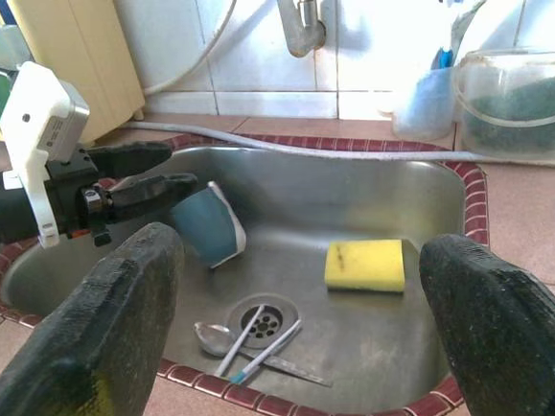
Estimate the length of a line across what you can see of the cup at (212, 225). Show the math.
Physical size ≈ 6.9 cm
Opposite edges: (188, 243), (233, 211)
Size in pixels = √((233 − 188)² + (243 − 211)²) = 55 px
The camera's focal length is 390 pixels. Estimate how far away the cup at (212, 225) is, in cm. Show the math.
Distance = focal length × physical size / size in pixels = 390 × 6.9 / 55 = 48.9 cm
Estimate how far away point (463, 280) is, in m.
0.079
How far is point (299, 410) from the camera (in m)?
0.203
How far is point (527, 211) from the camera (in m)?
0.316
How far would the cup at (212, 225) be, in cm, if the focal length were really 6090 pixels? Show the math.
Distance = focal length × physical size / size in pixels = 6090 × 6.9 / 55 = 764.0 cm
